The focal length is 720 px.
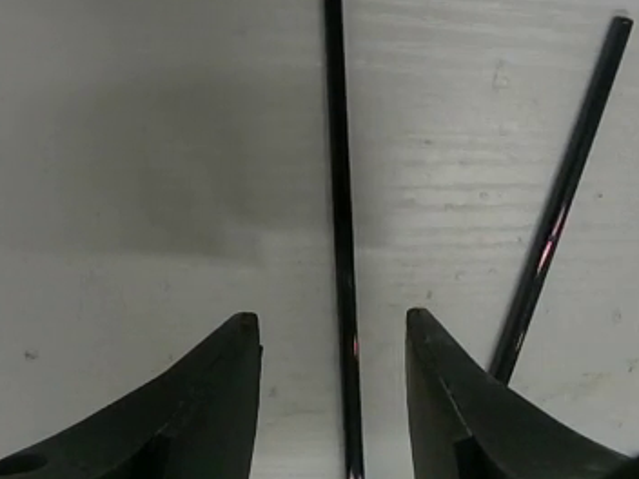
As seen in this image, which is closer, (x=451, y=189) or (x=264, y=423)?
(x=451, y=189)

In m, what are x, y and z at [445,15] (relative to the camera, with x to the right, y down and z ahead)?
(0.025, -0.044, 0.140)

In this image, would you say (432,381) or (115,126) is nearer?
(432,381)

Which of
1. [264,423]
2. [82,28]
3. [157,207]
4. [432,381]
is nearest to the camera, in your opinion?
[432,381]

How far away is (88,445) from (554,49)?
0.378ft

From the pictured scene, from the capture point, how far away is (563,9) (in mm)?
140

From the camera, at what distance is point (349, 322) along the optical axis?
17.5 centimetres

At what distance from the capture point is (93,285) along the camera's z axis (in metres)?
0.167

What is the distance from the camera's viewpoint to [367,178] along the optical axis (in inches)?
6.18

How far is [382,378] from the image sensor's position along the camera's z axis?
18.7cm

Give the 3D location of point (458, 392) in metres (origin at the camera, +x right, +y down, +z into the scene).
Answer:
(0.019, 0.020, 0.095)

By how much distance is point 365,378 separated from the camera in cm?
18.6

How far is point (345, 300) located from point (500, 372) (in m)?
0.047

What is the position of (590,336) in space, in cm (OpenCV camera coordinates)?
(7.1, 2.5, 18.4)

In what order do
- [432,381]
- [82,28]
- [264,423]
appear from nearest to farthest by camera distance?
[432,381] < [82,28] < [264,423]

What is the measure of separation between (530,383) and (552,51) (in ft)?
0.299

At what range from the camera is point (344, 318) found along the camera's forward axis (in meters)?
0.175

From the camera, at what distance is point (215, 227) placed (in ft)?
0.528

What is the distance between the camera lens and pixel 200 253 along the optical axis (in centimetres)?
16.4

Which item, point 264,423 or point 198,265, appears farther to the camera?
point 264,423

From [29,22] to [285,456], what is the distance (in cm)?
12.7

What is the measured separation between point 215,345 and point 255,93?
0.053 metres

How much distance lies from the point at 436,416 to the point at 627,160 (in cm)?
9.6
